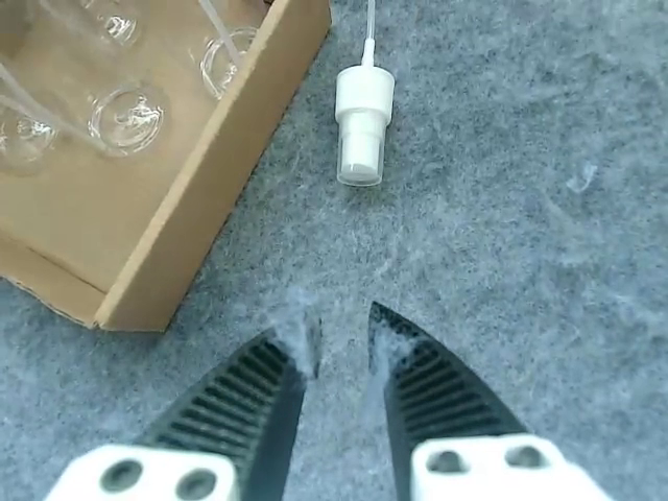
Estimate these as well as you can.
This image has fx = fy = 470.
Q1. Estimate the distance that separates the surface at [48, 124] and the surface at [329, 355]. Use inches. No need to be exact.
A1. My estimate is 7 in.

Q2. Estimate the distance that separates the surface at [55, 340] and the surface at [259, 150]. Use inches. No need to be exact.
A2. My estimate is 5 in.

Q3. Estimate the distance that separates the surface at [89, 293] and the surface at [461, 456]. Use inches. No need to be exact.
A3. My estimate is 6 in.

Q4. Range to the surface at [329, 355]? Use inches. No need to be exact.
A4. 7 in.

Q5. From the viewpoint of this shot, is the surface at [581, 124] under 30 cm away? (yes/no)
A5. Yes.

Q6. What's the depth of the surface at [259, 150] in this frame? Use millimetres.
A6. Roughly 197 mm from the viewpoint.

